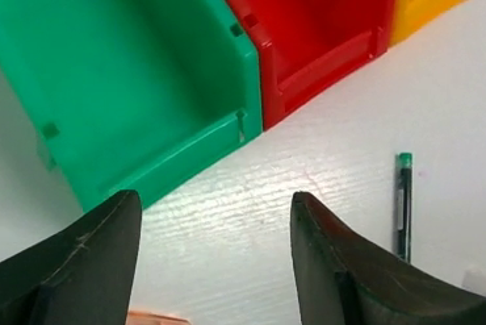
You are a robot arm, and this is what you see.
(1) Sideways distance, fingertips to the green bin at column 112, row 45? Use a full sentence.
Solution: The sideways correction needed to align the end effector with the green bin at column 112, row 45 is 7.3 cm to the left.
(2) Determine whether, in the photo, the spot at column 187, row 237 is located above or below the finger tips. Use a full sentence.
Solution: In the photo, the spot at column 187, row 237 is below the finger tips.
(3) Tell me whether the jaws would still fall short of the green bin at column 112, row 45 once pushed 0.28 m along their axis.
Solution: No.
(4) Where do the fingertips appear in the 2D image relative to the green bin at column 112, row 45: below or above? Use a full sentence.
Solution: In the 2D image, the fingertips are below the green bin at column 112, row 45.
